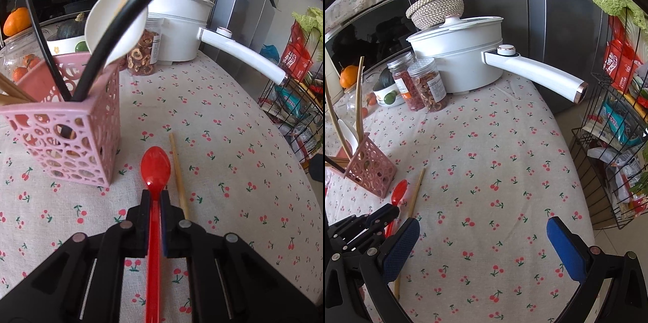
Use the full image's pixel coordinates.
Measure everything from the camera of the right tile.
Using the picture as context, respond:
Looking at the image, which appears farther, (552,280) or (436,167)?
(436,167)

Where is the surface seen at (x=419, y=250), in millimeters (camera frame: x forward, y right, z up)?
(172, -94, -123)

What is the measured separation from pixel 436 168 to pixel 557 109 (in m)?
0.654

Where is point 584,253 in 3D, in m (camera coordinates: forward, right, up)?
(0.058, 0.053, -0.047)

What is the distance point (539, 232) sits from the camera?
0.172m

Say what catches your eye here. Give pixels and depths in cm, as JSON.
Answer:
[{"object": "chopstick", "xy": [416, 192], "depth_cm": 22.2}, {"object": "long handle", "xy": [541, 75], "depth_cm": 20.9}]

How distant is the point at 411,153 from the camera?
26.9 cm

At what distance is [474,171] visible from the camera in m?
0.235

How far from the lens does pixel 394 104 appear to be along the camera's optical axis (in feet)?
1.161

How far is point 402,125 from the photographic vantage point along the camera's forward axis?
1.044 ft

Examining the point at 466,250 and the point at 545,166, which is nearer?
the point at 466,250

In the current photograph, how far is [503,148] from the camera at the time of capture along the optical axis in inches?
9.92

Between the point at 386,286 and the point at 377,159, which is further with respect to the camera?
the point at 377,159

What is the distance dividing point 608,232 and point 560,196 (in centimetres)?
47.1

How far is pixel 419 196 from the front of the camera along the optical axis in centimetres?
21.9

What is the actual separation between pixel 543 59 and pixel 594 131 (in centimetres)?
28.2

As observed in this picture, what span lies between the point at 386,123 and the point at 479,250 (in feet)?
1.233

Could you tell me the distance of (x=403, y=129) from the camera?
1.018 feet
